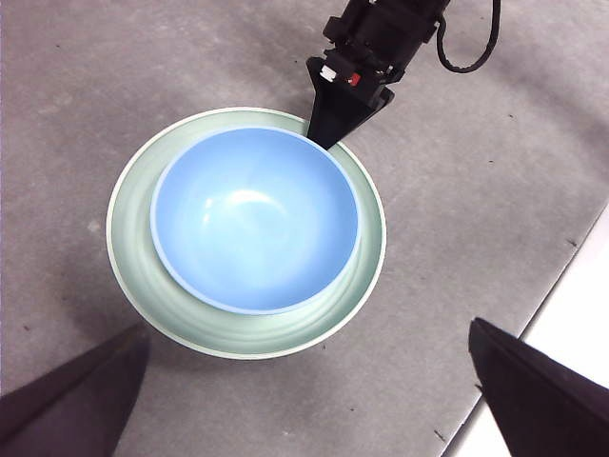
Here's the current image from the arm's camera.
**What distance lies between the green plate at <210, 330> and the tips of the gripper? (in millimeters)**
161 mm.

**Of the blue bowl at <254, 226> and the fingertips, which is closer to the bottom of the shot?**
The fingertips.

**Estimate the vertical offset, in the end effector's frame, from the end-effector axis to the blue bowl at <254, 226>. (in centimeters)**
Down by 4.1 cm.

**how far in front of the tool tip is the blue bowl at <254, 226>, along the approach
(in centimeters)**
20.2 cm.

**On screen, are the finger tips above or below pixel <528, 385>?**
Above.

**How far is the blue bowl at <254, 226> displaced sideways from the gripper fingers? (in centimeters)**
Left by 4.4 cm.

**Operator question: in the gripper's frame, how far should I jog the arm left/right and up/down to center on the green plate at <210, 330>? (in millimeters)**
Left by 63 mm and down by 81 mm.

